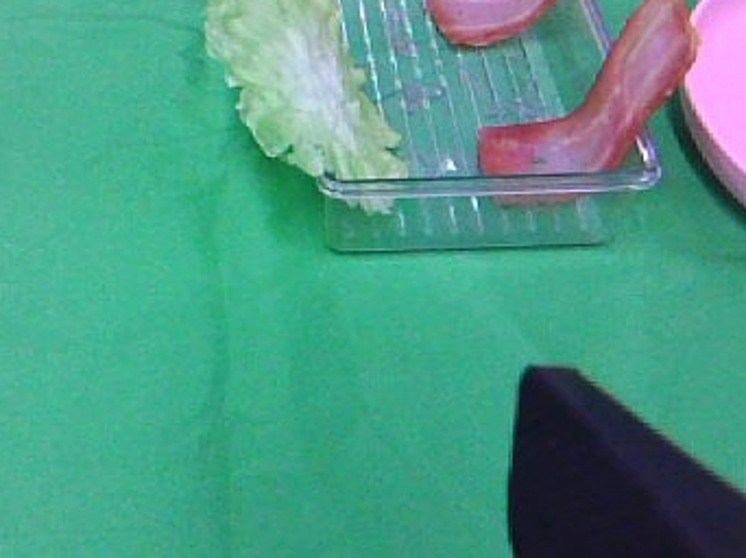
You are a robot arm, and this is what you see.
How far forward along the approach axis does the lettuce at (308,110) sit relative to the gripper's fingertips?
0.305 m
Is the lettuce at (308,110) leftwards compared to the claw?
no
